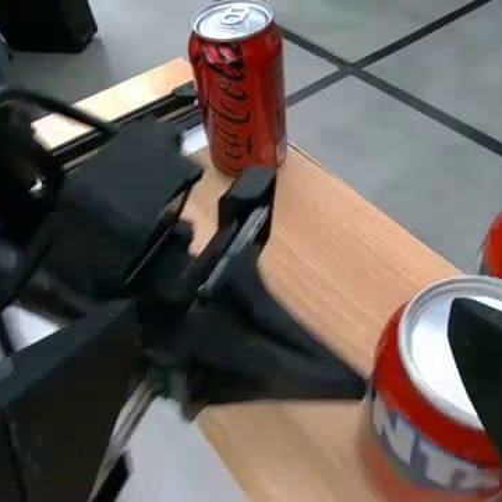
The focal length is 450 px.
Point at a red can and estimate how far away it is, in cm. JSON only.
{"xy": [236, 36], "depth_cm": 28.1}
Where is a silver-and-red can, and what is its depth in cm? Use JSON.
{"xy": [431, 462], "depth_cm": 16.2}
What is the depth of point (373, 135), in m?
1.844
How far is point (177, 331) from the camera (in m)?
0.186
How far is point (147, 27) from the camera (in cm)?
267.1
